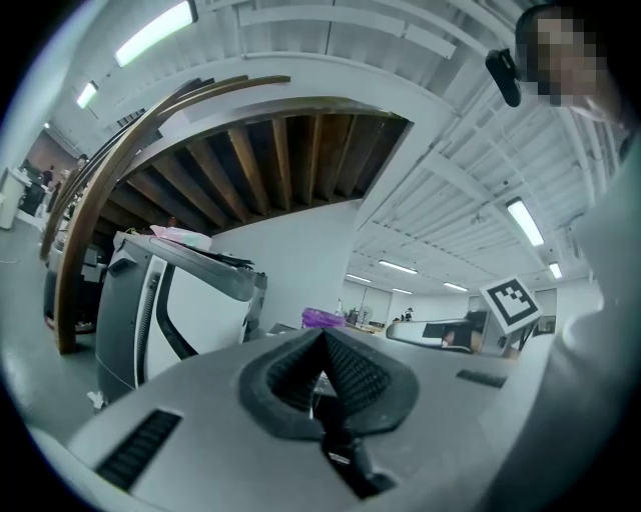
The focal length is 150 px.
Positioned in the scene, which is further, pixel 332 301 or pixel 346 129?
pixel 332 301

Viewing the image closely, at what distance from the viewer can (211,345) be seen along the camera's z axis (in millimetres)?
423

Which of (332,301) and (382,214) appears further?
(382,214)

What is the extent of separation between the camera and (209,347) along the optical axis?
416 millimetres

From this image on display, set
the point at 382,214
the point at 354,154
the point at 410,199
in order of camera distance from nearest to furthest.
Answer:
the point at 354,154, the point at 410,199, the point at 382,214

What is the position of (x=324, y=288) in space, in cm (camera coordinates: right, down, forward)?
(4.6, 41.2, 177.3)

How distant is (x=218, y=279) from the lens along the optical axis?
0.48m

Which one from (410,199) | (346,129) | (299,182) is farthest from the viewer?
(410,199)

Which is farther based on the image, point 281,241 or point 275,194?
point 281,241

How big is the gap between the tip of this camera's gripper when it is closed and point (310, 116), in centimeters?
116.4

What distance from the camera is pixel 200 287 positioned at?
432mm

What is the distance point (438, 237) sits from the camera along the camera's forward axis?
2481mm

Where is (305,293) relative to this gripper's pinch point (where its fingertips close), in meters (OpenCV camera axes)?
(-0.173, 0.406, 1.607)

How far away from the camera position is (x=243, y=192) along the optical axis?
1343mm

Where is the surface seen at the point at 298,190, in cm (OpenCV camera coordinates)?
(-24.1, -72.6, 163.0)

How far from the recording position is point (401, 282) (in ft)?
16.64

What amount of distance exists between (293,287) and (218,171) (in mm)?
1368

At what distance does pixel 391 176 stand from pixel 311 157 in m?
0.86

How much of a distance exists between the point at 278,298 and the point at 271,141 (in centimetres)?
151.1

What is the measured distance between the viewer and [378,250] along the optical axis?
3801mm

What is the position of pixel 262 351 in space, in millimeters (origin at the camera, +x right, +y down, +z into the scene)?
(-31, 53, 70)

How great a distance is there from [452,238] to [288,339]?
11.097ft

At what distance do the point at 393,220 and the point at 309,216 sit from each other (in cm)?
156.3

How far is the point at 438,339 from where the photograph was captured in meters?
0.13

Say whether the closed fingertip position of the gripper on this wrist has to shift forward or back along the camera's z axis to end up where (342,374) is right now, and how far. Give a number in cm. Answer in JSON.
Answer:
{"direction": "back", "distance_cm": 3.0}

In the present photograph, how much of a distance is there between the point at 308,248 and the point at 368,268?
355.2 cm

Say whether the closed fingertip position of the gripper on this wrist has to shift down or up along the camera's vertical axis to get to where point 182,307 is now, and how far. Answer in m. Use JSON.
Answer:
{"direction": "down", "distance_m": 0.128}
